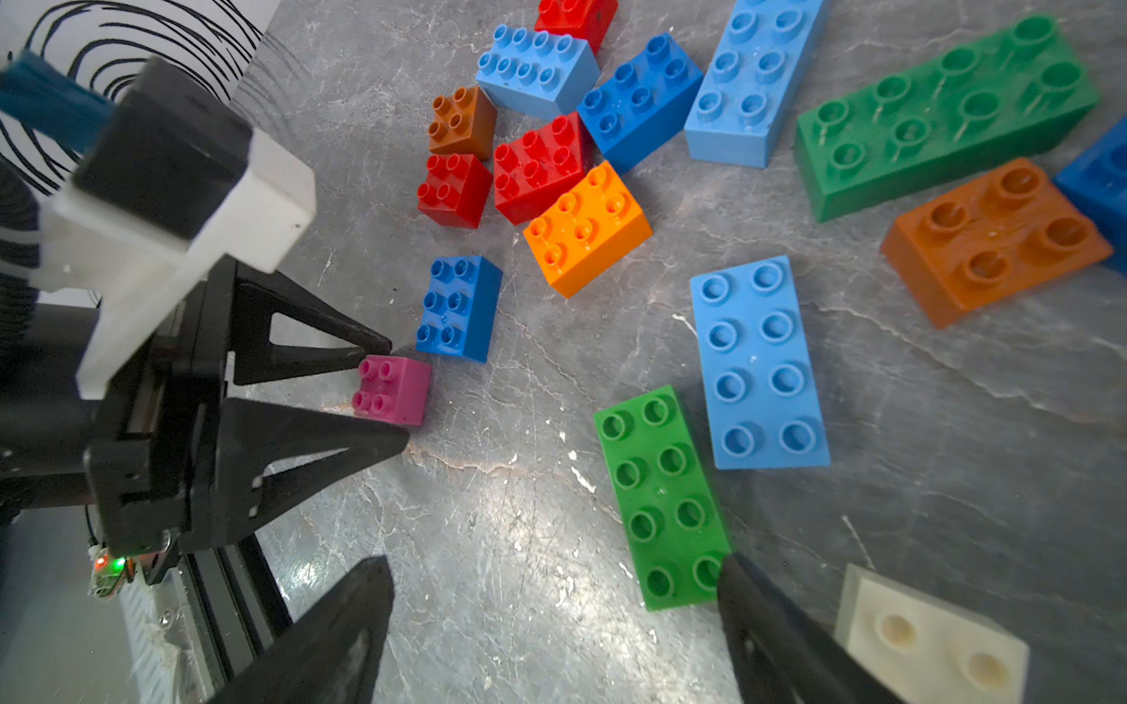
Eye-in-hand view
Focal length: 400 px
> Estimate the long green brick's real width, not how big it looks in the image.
Looks like 1.2in.
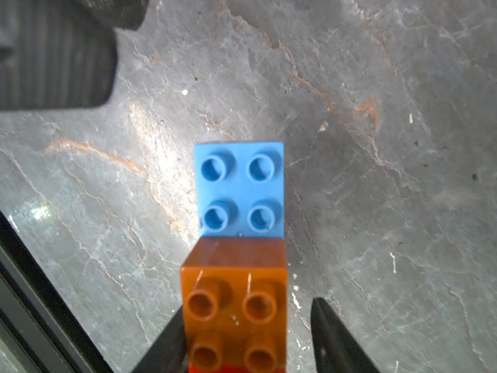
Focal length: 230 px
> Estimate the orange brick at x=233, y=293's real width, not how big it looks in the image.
Looks like 1.2in.
